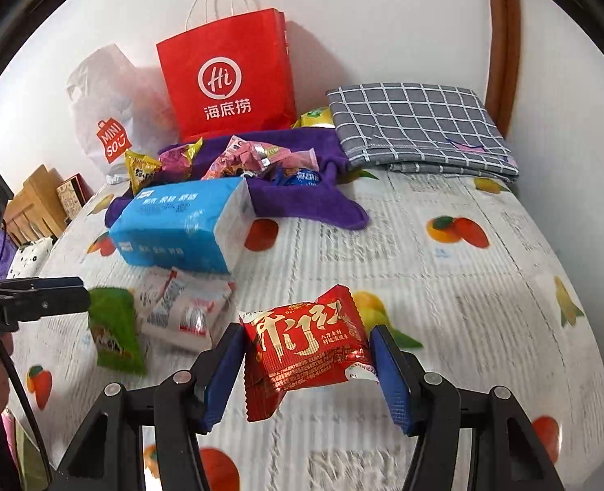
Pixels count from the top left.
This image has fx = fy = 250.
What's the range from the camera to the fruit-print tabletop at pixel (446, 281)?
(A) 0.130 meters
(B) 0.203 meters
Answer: B
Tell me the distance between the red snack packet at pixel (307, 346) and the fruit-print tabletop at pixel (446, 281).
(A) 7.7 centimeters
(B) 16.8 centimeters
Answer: B
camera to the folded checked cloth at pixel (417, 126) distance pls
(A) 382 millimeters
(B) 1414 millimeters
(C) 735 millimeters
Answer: A
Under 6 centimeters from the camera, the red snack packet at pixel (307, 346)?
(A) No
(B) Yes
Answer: A
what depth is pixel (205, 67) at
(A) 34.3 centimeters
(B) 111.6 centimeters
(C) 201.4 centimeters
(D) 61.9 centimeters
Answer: A
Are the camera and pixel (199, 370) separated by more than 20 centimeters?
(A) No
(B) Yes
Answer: A
